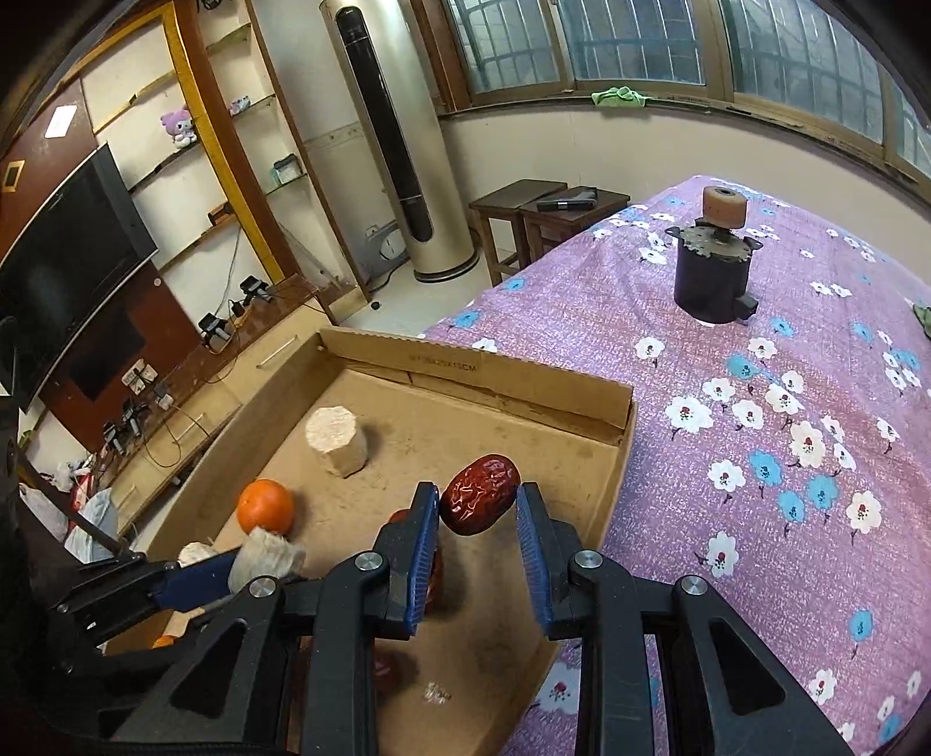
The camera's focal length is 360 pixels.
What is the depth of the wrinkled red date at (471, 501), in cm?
12.7
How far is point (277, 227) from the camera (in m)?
1.44
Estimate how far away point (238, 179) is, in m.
1.17
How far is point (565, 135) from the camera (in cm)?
111.3
